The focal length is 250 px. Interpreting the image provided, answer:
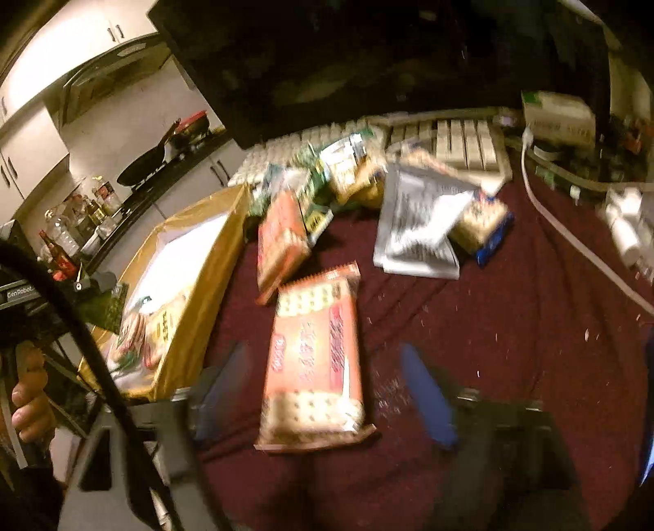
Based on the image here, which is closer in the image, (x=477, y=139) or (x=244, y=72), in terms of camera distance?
(x=477, y=139)

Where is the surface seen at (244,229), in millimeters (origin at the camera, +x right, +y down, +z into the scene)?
(-93, -53, 274)

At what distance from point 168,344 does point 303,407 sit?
0.11 meters

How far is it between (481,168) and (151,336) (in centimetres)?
38.0

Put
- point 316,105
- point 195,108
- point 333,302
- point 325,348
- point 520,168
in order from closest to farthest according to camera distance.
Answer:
point 325,348 < point 333,302 < point 520,168 < point 316,105 < point 195,108

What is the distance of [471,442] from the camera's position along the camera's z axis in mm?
49

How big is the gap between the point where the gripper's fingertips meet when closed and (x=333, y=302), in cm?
3.8

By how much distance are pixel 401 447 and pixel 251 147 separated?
54.0 centimetres

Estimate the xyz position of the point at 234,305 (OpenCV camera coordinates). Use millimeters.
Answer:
(-86, 28, 226)

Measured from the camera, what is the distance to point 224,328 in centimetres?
21.1

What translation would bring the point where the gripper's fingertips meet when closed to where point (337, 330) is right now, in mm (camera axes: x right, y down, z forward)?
(5, -4, 18)

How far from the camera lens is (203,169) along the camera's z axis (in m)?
1.02

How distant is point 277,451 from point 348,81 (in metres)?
0.43

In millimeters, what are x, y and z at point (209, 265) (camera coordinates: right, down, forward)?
(-110, -10, 221)

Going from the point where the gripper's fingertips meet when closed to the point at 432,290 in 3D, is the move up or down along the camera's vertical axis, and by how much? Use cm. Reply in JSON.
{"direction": "up", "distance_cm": 2.7}

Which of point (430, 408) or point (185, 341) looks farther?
point (185, 341)

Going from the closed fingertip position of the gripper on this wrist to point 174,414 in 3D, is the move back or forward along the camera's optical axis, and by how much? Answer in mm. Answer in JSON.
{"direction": "back", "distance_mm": 69}

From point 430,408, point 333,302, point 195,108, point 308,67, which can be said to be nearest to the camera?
point 430,408

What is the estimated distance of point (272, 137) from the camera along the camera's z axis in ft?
1.39

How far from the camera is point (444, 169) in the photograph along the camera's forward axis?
7.28 inches

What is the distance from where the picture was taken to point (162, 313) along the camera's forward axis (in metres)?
0.22

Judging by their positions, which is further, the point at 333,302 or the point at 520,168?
the point at 520,168

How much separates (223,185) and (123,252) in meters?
0.60

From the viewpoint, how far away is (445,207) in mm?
146

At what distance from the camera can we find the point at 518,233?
0.16 m

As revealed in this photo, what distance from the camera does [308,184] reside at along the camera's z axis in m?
0.26
